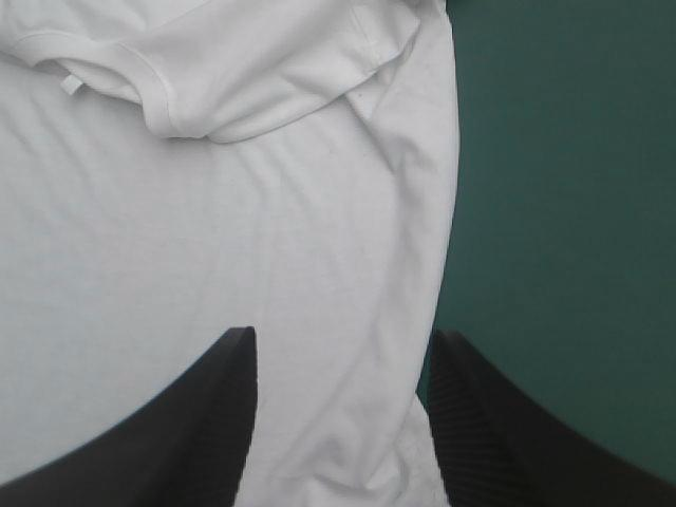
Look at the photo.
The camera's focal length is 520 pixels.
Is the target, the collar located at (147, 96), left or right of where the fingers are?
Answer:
Left
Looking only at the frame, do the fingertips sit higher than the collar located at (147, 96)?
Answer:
No
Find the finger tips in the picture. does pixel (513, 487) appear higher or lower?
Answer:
Lower
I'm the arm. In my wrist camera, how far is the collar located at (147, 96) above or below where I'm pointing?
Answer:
Up: 28 mm
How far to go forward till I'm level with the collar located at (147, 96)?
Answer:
286 mm
